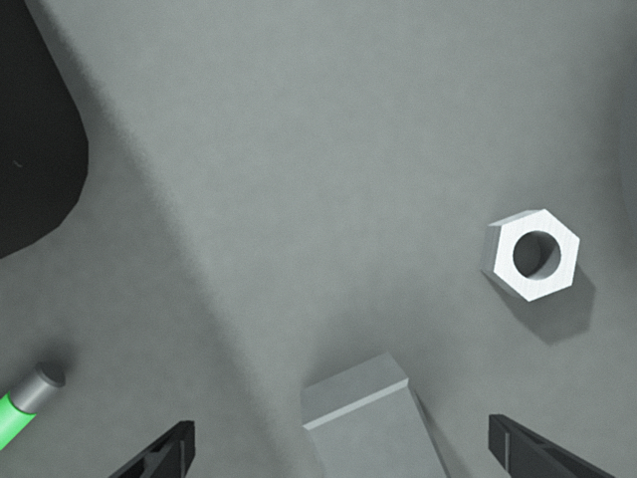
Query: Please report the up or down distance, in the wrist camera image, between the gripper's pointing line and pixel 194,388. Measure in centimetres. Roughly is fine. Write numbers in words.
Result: One centimetre up
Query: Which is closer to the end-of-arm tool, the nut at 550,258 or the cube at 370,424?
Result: The cube
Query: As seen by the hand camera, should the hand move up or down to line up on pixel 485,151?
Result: Up
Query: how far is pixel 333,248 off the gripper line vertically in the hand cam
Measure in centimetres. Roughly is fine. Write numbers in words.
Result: Six centimetres up
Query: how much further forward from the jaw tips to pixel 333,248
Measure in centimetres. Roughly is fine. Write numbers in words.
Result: Two centimetres
